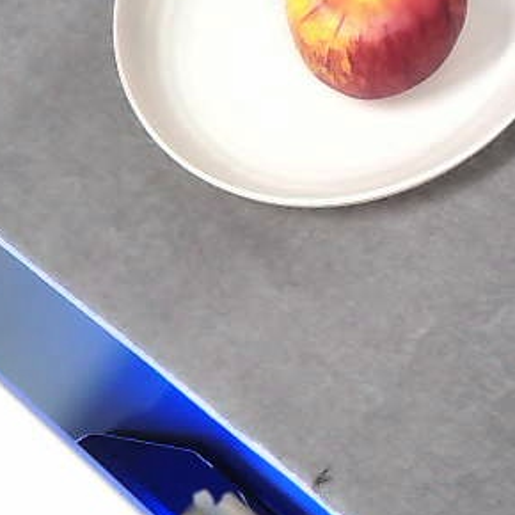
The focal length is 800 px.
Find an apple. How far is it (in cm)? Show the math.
Pixel: (377, 9)
Opposite edges: (290, 21), (462, 21)
Size in the image = 462 − 290 = 172 px
Actual size ≈ 6.5 cm
Depth = focal length × actual size ÷ size in the image = 800 × 6.5 ÷ 172 = 30.2 cm
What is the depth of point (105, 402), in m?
1.166
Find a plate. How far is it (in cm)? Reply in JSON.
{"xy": [221, 86], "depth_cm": 37.5}
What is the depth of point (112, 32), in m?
0.399
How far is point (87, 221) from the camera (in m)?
0.377
